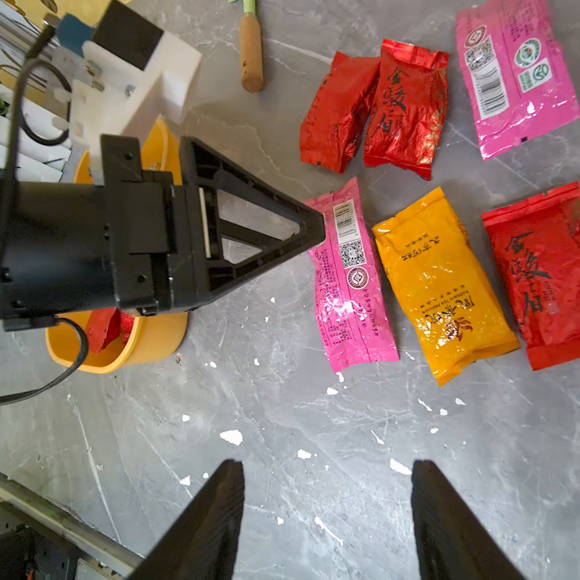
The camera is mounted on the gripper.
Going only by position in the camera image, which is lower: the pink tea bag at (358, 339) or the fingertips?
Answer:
the fingertips
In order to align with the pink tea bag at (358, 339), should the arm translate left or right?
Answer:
right
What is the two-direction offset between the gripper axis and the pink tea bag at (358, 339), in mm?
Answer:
right by 26mm, down by 51mm
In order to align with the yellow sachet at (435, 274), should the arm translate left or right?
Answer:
right
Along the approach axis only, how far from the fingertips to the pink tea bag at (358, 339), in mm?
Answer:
141mm
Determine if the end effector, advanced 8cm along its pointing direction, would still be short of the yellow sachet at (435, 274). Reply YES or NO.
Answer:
YES
